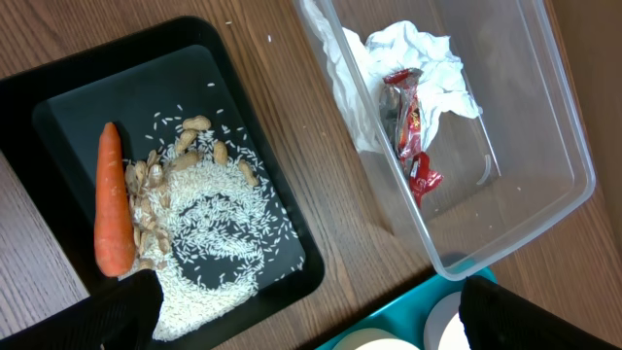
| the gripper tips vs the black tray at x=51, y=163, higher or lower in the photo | lower |
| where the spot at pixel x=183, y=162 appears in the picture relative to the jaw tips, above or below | above |
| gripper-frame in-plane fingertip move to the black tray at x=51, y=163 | left by 23.1 centimeters and down by 4.0 centimeters |
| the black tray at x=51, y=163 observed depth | 27.7 centimeters |
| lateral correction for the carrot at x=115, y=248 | left |
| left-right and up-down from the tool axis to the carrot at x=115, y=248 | left by 16.9 centimeters and down by 10.2 centimeters |
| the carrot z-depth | 26.9 centimeters |
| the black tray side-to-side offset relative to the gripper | left by 23.1 centimeters |
